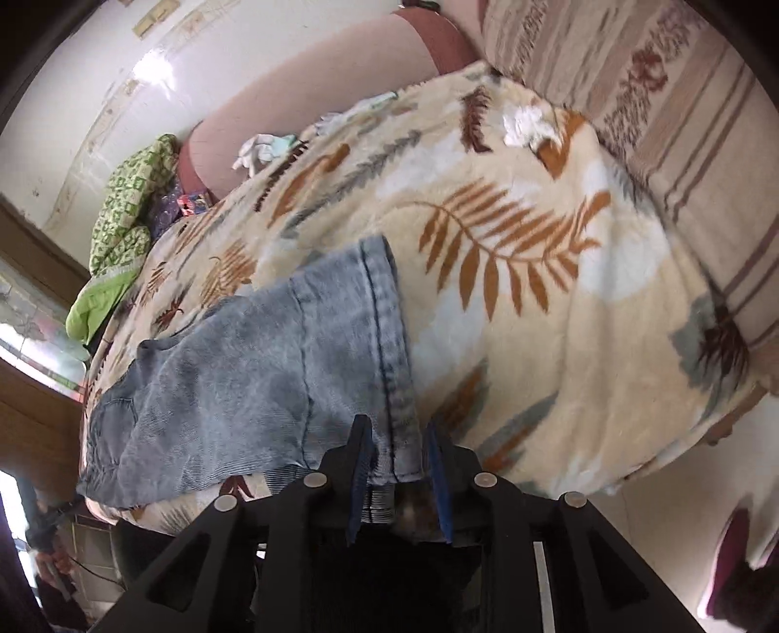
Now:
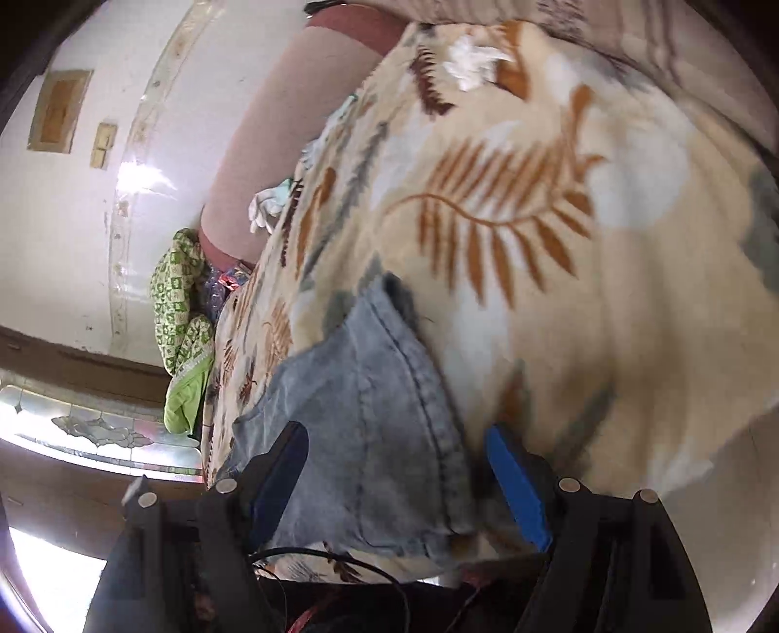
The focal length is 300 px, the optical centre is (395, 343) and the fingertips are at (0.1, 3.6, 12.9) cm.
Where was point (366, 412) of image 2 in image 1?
[320, 359]
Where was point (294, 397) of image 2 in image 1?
[237, 331]
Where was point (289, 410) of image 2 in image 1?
[225, 344]
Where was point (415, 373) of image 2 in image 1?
[386, 335]
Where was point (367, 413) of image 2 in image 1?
[321, 360]
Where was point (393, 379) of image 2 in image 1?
[361, 334]
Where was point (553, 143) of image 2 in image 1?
[564, 218]
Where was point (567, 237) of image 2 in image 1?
[550, 285]
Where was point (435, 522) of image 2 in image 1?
[378, 467]
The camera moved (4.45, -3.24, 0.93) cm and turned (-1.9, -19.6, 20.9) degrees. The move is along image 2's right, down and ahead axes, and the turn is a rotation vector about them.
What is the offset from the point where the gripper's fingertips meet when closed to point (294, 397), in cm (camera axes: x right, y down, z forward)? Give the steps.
Match in image 1: (237, 331)
Lens distortion: too large to triangulate
Depth by eye ≈ 25.7 cm
Right of the camera ≈ -9.1 cm
Down from the camera ≈ 4.9 cm
Offset = (right, down, depth) − fingertips = (-9.1, 4.9, 25.7) − (0.1, 3.6, 12.9) = (-9.2, 1.3, 12.8) cm
Between the fingers? no
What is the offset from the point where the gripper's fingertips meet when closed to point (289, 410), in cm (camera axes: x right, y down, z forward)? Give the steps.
Match in image 1: (225, 344)
Lens distortion: too large to triangulate
Depth by eye ≈ 26.1 cm
Right of the camera ≈ -9.8 cm
Down from the camera ≈ 6.2 cm
Offset = (right, down, depth) − fingertips = (-9.8, 6.2, 26.1) − (0.1, 3.6, 12.9) = (-9.9, 2.6, 13.2) cm
Between the fingers? no
